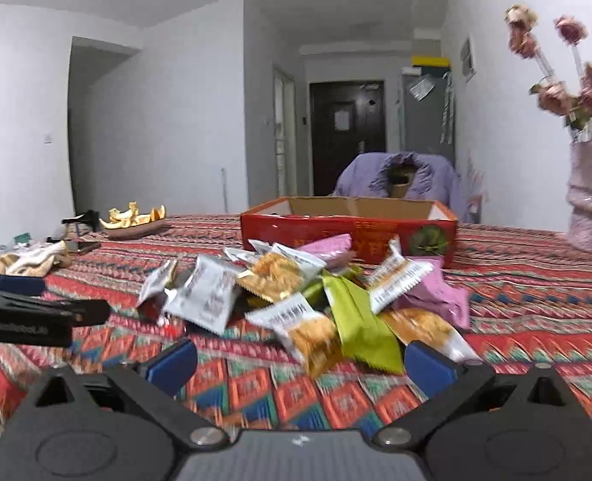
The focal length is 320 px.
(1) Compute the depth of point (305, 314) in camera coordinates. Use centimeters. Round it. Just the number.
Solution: 28
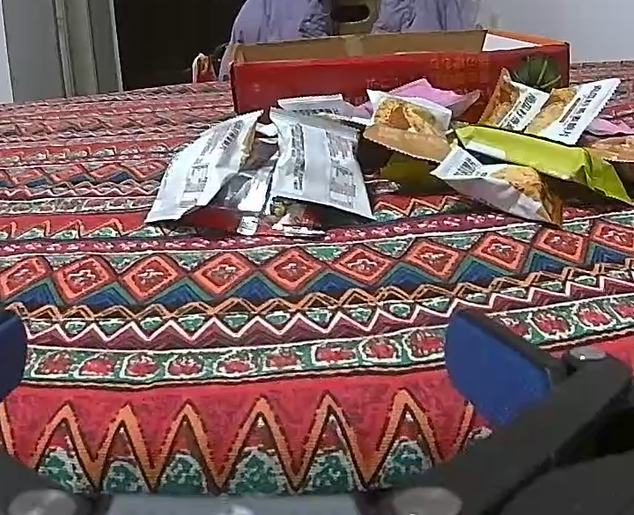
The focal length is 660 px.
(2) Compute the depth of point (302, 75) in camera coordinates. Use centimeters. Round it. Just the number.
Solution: 56
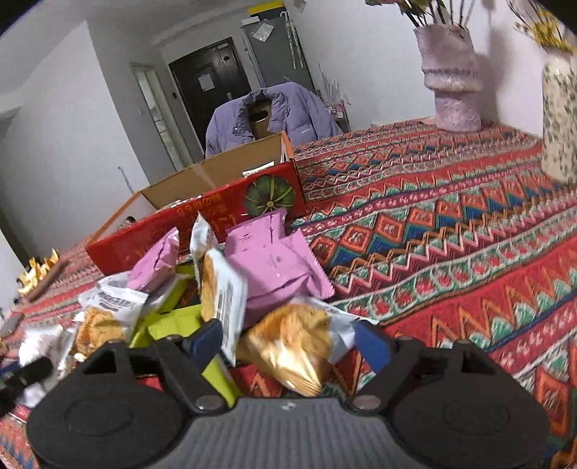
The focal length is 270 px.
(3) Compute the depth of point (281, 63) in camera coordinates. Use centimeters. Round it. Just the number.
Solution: 226
